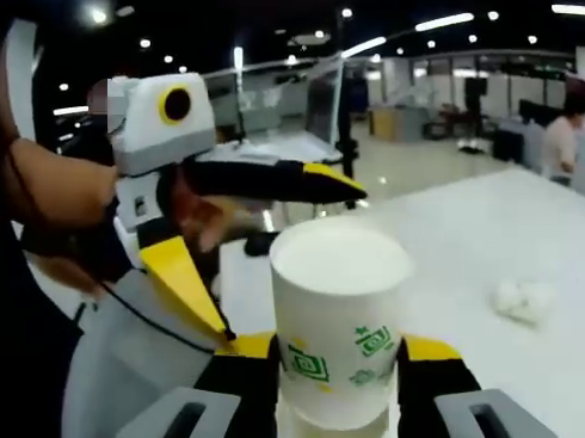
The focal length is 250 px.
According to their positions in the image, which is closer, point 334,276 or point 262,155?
point 334,276

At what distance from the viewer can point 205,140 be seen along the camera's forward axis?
0.180m

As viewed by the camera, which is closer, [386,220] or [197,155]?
[197,155]

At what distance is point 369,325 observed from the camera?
0.237ft

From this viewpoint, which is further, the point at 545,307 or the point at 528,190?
the point at 528,190

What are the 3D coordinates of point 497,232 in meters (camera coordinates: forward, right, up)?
(0.430, 0.452, -0.028)

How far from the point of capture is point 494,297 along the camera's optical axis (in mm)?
288

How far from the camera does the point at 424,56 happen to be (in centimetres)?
443.0

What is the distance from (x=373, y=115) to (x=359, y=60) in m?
1.502

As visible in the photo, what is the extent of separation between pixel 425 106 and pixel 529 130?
110.94 inches

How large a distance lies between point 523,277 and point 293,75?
21.242ft

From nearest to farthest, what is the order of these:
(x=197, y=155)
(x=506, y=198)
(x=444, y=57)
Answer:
(x=197, y=155) → (x=506, y=198) → (x=444, y=57)

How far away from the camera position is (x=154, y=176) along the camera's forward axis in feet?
0.498

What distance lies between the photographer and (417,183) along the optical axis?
2.963 meters

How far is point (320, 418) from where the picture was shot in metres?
0.091

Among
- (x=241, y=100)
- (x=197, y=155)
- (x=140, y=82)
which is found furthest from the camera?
(x=241, y=100)

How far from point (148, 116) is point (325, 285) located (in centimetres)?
14.9

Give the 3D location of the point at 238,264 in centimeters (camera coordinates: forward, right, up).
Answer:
(51.1, -11.4, -9.2)

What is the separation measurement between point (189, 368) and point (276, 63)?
6578 millimetres

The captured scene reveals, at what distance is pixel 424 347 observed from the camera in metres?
0.082

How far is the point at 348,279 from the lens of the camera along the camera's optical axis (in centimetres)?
7.2

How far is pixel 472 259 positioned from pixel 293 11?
4.729m

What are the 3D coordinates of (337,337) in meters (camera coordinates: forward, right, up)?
(0.075, 0.013, -0.038)
